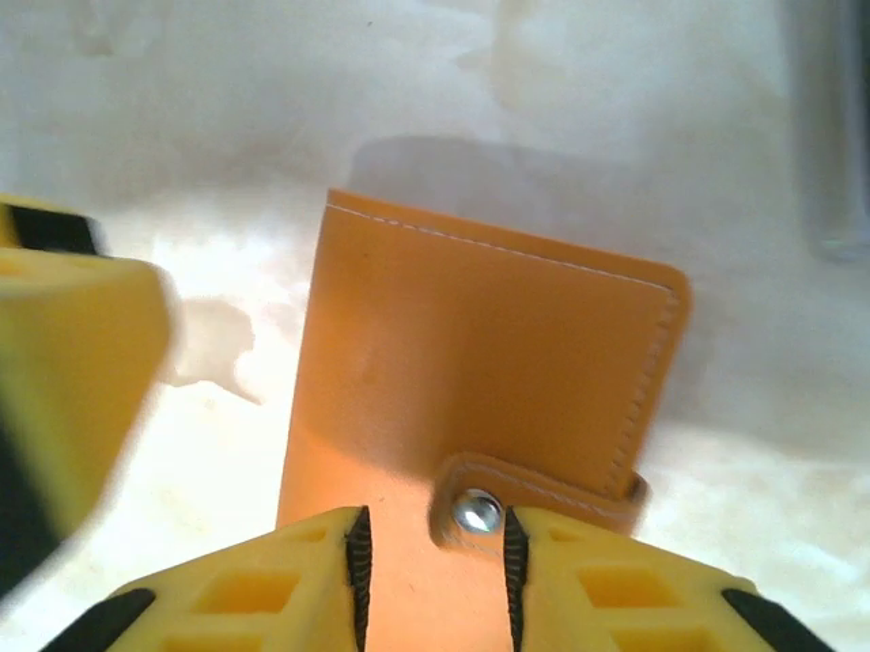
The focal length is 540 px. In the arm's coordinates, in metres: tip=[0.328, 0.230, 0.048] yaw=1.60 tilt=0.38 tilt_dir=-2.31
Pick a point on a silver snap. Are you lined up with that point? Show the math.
Silver snap: at (477, 512)
Going straight down, the gripper lands at: (451, 508)
Offset right in the image ≈ 0.005 m
Offset up in the image ≈ 0.000 m
Image right, in the arm's axes = (cos(yaw), sin(yaw)) = (cos(1.60), sin(1.60)) = (-0.029, 1.000)
Image up, in the arm's axes = (-sin(yaw), cos(yaw)) = (-1.000, -0.029)
Move = offset right * image right + offset up * image up = 0.005 * (-0.029, 1.000) + 0.000 * (-1.000, -0.029) = (0.000, 0.005) m
Target = tip + move = (0.328, 0.230) + (0.000, 0.005) = (0.328, 0.235) m
Distance to move = sqrt(0.000^2 + 0.005^2) = 0.005 m
Lined up (within 0.02 m)? 0.005 < 0.02, so yes
